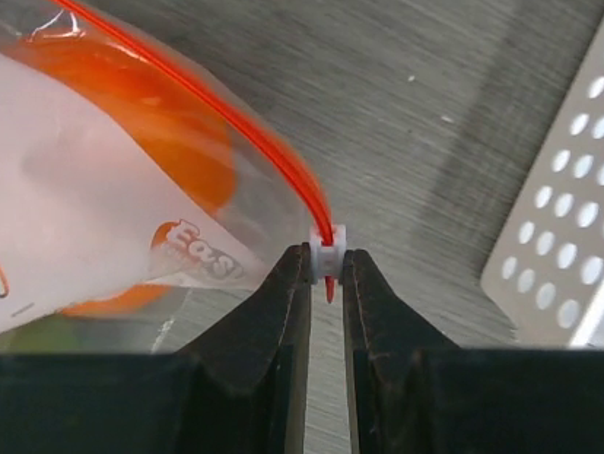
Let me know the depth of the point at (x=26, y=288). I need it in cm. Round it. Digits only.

12

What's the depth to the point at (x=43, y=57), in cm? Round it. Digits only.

14

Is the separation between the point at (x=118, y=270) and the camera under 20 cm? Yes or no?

Yes

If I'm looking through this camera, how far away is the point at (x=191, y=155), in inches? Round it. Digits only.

5

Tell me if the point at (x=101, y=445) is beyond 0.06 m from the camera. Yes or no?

No

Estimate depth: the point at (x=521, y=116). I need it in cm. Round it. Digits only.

22

